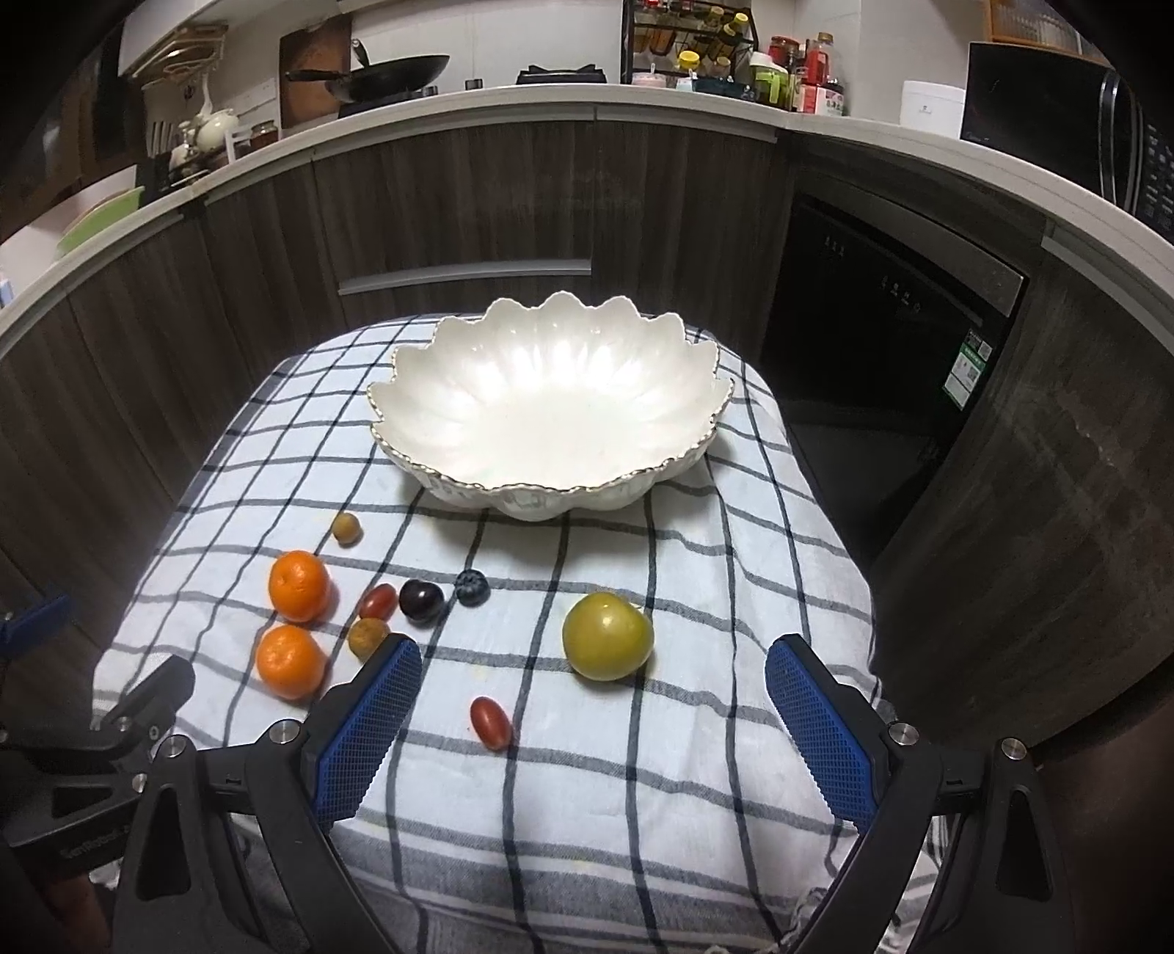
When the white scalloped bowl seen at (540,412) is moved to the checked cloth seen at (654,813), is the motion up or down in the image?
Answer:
Down
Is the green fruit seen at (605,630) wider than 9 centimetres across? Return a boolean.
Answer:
False
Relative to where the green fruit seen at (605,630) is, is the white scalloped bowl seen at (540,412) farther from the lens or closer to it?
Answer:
Farther
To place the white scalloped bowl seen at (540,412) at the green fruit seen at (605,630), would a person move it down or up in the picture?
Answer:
Down
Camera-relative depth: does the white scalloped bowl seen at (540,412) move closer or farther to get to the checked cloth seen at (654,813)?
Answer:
Closer
